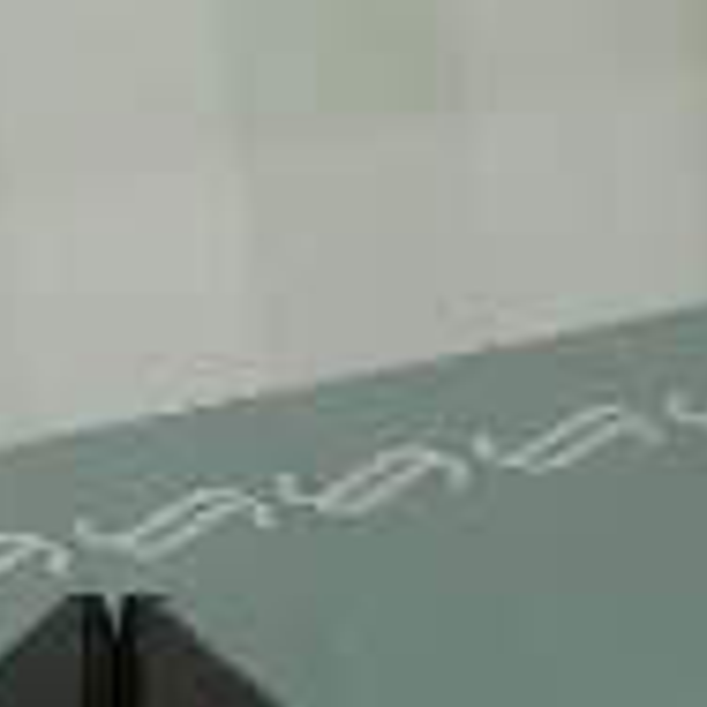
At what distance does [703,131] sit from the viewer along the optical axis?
31.4 cm

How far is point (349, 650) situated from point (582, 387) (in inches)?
2.37

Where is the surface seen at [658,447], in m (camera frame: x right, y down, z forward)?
(0.052, 0.016, 0.322)

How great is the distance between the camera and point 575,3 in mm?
303

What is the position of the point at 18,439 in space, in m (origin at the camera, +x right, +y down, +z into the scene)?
(-0.054, 0.014, 0.289)

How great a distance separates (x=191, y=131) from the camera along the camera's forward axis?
289 mm

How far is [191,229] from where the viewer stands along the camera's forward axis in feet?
0.96

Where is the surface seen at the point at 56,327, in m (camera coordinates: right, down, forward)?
(-0.048, -0.004, 0.288)

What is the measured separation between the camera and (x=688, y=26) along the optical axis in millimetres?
309

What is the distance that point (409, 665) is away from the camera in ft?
1.03

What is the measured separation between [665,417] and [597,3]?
2.83 inches

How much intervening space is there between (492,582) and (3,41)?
12.4 cm

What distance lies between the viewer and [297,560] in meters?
0.31

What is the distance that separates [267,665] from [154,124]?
94 millimetres

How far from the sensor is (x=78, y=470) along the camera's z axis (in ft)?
0.96

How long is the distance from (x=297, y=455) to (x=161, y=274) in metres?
0.04

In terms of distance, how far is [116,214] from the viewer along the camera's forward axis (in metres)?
0.29
